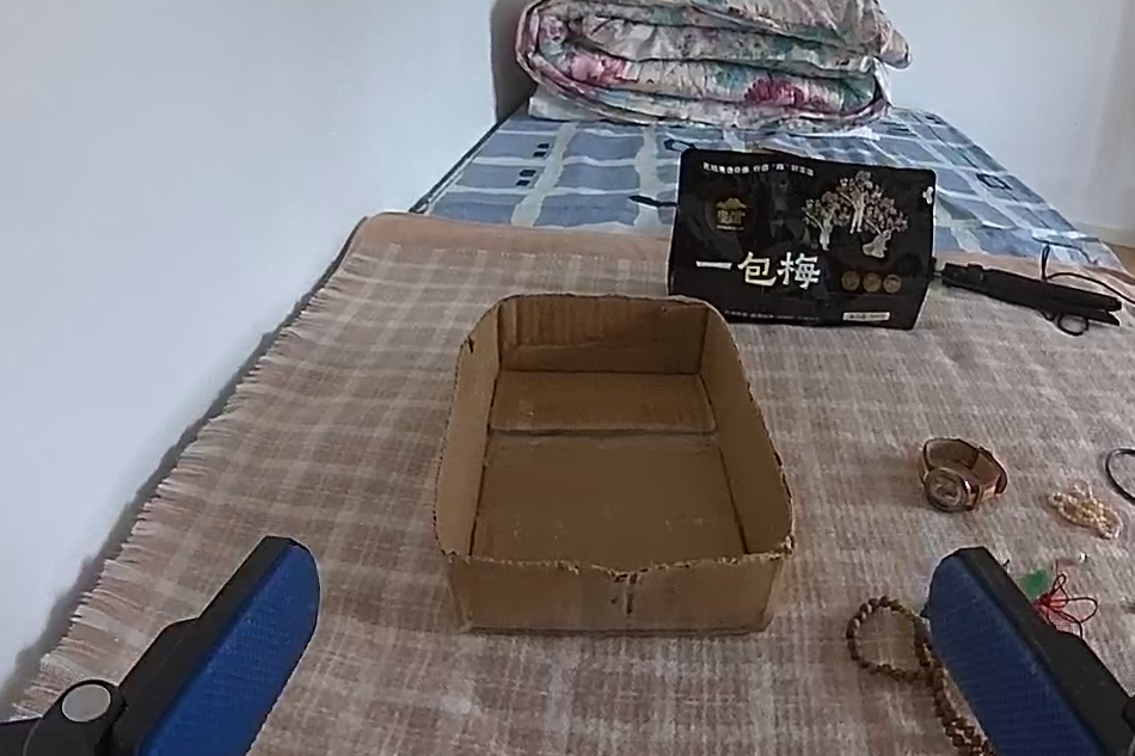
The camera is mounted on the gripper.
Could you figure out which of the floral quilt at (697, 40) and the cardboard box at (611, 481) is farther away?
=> the floral quilt
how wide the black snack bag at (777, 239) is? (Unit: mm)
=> 144mm
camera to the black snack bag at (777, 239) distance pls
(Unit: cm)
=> 62.5cm
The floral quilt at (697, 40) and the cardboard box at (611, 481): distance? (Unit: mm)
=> 1070mm
